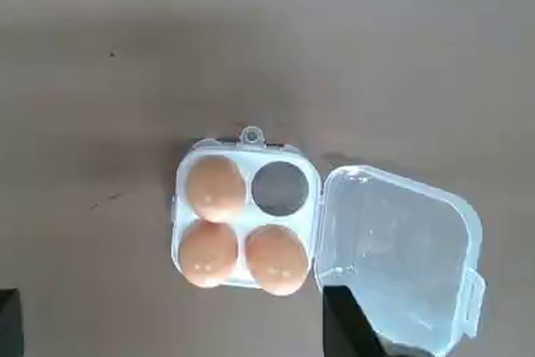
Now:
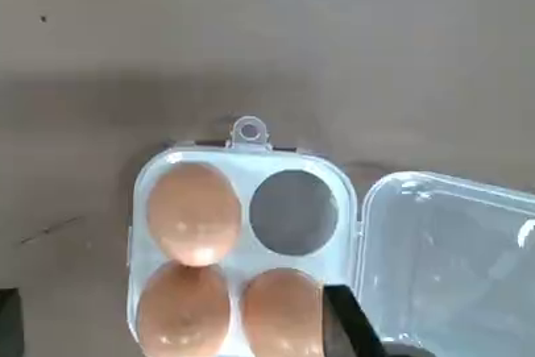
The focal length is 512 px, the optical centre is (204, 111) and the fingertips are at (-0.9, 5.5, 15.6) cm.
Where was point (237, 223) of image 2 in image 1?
[243, 195]
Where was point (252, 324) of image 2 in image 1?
[251, 258]
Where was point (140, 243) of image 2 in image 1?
[181, 208]
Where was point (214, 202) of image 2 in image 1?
[228, 182]
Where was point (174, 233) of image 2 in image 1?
[203, 202]
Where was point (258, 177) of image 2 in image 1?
[257, 165]
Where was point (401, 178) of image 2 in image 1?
[347, 169]
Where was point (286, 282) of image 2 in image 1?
[274, 233]
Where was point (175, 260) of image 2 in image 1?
[203, 218]
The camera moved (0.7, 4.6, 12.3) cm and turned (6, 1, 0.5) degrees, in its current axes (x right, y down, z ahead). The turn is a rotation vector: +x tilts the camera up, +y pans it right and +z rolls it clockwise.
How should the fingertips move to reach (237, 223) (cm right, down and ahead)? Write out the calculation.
Match in image 1: (243, 195)
Lens distortion: small
Without the rotation = (243, 195) rotated by (-6, -1, -0.5) degrees = (236, 251)
Shift in y = 251 - 223 = 28 px
Pixels from centre = 251 - 111 = 140 px
Depth = (focal length * move down - pixels from centre * move ahead) / shift = (512 * 4.6 - 140 * 12.3) / 28 = (2355.2 - 1722) / 28 = 633.2 / 28 = 22.6 cm
Right of the camera = (x - centre x) * depth / focal length = (237 - 204) * 22.6 / 512 = 1.5 cm
Down from the camera = (y - centre y) * depth / focal length = (223 - 111) * 22.6 / 512 = 4.9 cm
From the fingertips = (right, down, depth) - fingertips = (1.5, 4.9, 22.6) - (-0.9, 5.5, 15.6) = (2.4, -0.6, 7.0) cm
Between the fingers? no
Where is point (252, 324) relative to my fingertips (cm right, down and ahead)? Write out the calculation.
Match in image 1: (251, 258)
Lens distortion: small
Without the rotation = (251, 258) rotated by (-6, -1, -0.5) degrees = (245, 317)
Shift in x = 245 - 252 = -7 px, too small to triangulate
Depth by eye: about 22.8 cm
Right of the camera = (x - centre x) * depth / focal length = (252 - 204) * 22.8 / 512 = 2.1 cm
Down from the camera = (y - centre y) * depth / focal length = (324 - 111) * 22.8 / 512 = 9.5 cm
From the fingertips = (right, down, depth) - fingertips = (2.1, 9.5, 22.8) - (-0.9, 5.5, 15.6) = (3.0, 4.0, 7.2) cm
Between the fingers? no
